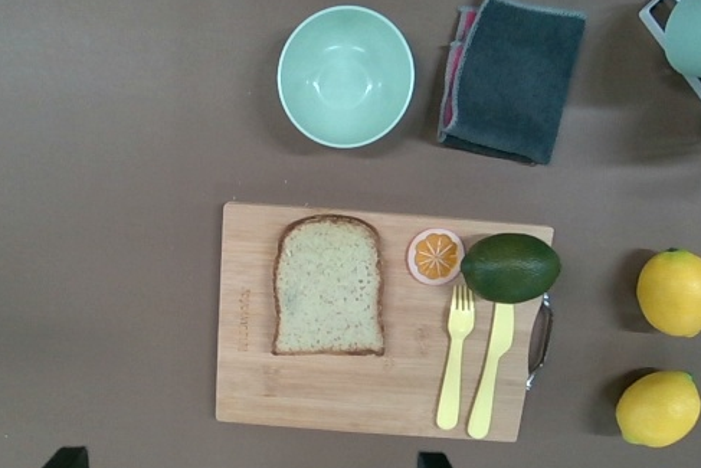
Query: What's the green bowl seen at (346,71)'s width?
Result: 12.0 centimetres
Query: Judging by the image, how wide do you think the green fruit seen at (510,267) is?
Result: 8.6 centimetres
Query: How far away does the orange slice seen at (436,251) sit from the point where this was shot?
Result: 55.2 centimetres
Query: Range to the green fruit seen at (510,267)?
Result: 49.8 centimetres
